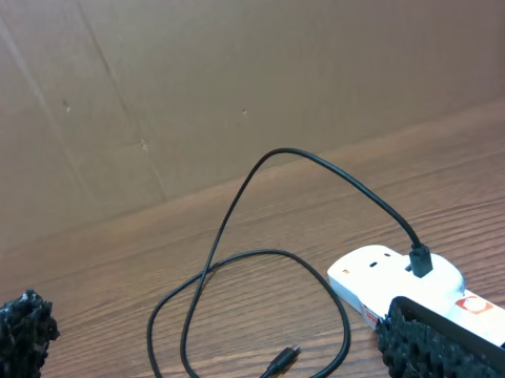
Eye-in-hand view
- camera-to-white power strip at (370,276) distance: 11 in
- the white power strip lateral side vs the fingertips: Right
